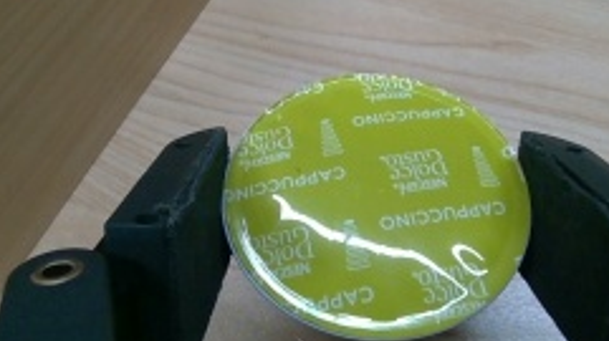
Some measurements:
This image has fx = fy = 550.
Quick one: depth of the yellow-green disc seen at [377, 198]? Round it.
9 cm
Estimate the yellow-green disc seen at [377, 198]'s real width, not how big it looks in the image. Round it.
5 cm
